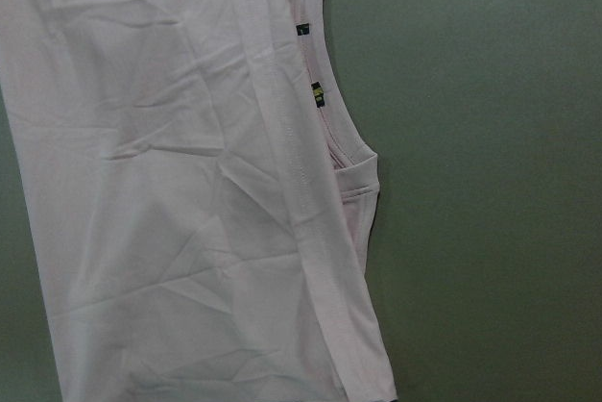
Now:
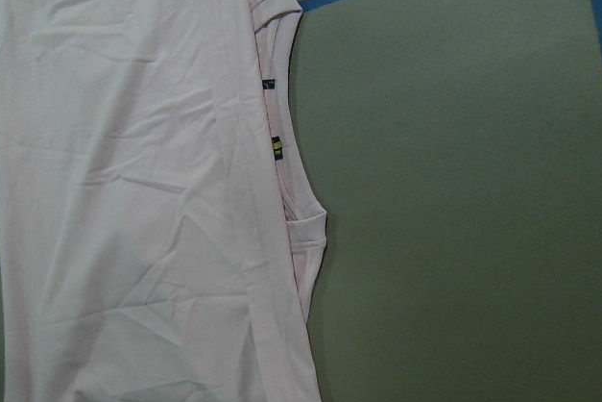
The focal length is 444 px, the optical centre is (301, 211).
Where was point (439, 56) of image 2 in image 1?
[487, 0]
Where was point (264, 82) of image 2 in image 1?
[298, 27]
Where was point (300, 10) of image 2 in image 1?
out of view
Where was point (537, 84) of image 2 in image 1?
[592, 30]
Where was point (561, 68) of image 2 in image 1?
out of view
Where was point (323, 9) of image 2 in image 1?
out of view
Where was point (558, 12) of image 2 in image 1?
out of view
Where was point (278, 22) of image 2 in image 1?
out of view
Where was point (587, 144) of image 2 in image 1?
out of view
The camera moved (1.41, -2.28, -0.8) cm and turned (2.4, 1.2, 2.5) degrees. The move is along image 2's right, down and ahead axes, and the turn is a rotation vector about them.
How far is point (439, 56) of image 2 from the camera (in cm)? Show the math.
In image 1: (487, 0)
Lens distortion: small
Corrected for the turn = (487, 0) rotated by (-2.4, -1.2, -2.5) degrees = (464, 17)
Parallax in y = 17 − 56 = -39 px
Pixels from centre = 17 − 211 = -194 px
Depth = (focal length × move down − pixels from centre × move ahead) ÷ parallax = (444 × (-2.28) − (-194) × (-0.8)) ÷ (-39) = (-1012.32 − 155.2) ÷ (-39) = -1167.52 ÷ (-39) = 29.9 cm
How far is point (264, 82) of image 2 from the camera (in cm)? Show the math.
In image 1: (298, 27)
Lens distortion: small
Corrected for the turn = (298, 27) rotated by (-2.4, -1.2, -2.5) degrees = (281, 49)
Parallax in y = 49 − 82 = -33 px
Pixels from centre = 49 − 211 = -162 px
Depth = (focal length × move down − pixels from centre × move ahead) ÷ parallax = (444 × (-2.28) − (-162) × (-0.8)) ÷ (-33) = (-1012.32 − 129.6) ÷ (-33) = -1141.92 ÷ (-33) = 34.6 cm
